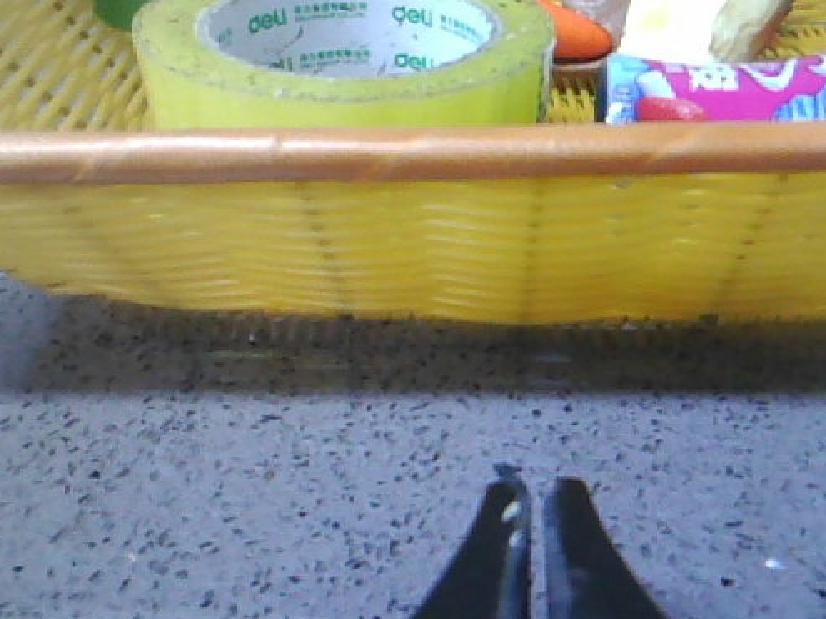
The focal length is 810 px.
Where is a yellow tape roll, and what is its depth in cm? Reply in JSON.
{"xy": [349, 47], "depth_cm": 26.8}
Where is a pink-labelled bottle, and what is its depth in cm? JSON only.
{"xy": [750, 87], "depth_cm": 20.9}
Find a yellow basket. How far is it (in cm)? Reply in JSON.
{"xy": [523, 244], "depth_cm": 16.7}
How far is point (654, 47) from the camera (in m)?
0.281
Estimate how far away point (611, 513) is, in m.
0.169
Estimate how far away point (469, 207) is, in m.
0.154
